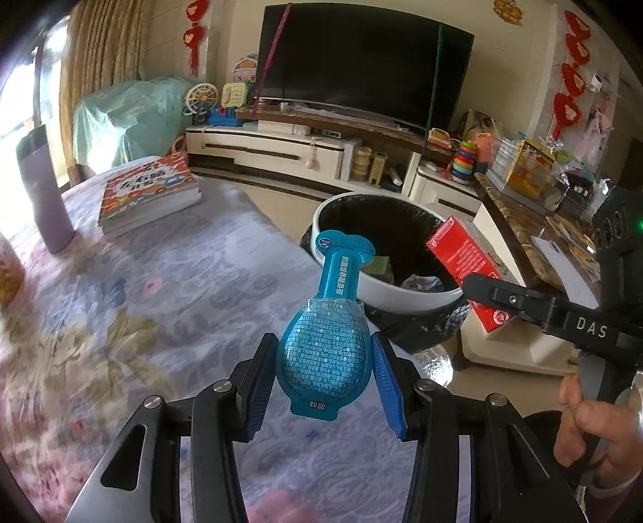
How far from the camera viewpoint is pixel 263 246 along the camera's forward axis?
9.58 inches

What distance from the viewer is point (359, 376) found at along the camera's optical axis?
100 mm

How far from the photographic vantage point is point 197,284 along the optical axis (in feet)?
0.66

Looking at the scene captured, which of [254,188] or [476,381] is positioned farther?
[254,188]

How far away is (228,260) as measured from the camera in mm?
224

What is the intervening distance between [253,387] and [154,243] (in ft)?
0.78

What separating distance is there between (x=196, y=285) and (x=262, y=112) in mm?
1307

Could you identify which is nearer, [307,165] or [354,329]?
[354,329]

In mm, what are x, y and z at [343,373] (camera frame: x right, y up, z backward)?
(7, -39, -99)

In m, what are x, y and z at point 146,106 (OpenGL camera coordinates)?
(-1.139, 1.092, -1.006)

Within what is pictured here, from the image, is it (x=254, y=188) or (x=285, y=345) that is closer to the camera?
(x=285, y=345)

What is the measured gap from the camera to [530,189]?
619mm

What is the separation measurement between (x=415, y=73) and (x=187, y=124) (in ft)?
4.61

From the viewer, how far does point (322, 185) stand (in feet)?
4.21

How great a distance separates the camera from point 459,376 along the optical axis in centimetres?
63.6

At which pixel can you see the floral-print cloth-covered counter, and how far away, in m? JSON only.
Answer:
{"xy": [169, 289], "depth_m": 0.190}

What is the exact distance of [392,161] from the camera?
4.250 ft

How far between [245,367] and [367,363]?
0.05m
